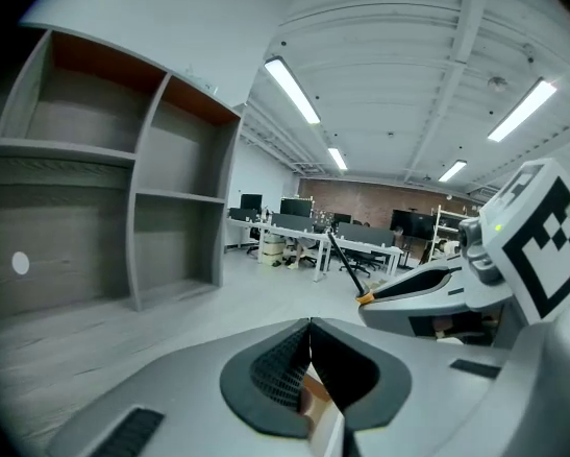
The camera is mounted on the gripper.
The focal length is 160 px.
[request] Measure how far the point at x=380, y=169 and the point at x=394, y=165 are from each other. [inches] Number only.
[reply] 15.8
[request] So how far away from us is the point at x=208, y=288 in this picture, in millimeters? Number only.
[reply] 477
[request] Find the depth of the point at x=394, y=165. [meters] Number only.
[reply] 3.496
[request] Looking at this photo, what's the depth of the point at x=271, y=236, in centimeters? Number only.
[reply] 295.7
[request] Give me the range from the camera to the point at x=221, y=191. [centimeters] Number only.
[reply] 49.2
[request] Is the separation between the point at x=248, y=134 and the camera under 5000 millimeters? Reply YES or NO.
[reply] YES
